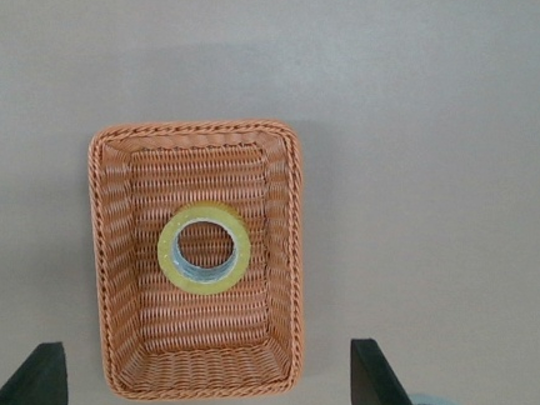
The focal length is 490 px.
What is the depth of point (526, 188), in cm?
62.0
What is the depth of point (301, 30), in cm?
59.1
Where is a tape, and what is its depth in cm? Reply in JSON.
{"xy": [196, 280], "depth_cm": 59.3}
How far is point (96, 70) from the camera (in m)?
0.594
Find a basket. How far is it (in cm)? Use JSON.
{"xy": [175, 345], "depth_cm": 64.6}
